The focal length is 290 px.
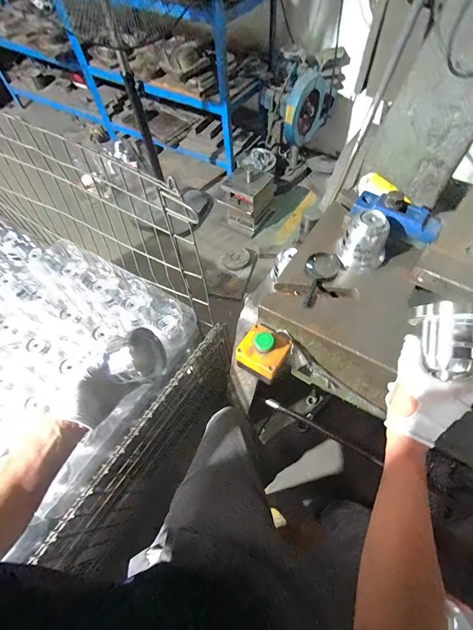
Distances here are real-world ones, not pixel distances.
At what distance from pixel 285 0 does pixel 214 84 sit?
1.508 ft

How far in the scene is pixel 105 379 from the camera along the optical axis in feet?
1.531

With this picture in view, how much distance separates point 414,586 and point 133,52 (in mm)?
2270

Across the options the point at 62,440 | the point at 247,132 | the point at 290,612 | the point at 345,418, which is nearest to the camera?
the point at 290,612

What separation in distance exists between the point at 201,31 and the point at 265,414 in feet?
5.530

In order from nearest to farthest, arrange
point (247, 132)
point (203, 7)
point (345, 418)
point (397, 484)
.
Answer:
point (397, 484) < point (345, 418) < point (203, 7) < point (247, 132)

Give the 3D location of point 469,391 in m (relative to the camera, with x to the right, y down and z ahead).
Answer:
(0.246, 0.084, 0.270)

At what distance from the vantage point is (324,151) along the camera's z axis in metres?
1.928

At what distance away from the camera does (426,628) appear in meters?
0.214

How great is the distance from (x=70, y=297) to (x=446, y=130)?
90.6 cm

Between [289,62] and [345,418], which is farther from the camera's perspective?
[289,62]

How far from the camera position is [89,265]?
89.0 cm

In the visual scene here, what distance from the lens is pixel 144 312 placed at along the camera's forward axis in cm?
79.8

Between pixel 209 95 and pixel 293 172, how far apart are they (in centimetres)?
58.4

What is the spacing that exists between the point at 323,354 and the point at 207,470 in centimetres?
34.0

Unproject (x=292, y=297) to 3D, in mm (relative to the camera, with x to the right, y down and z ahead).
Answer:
(107, -22, 528)

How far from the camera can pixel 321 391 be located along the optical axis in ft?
3.724

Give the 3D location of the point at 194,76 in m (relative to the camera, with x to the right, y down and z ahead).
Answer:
(-0.176, -1.106, 1.597)

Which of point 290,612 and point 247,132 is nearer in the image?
point 290,612

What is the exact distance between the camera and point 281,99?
1.573 meters

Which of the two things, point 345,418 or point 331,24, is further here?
point 331,24

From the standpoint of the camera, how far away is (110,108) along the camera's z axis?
2216 millimetres

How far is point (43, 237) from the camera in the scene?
1.012 metres
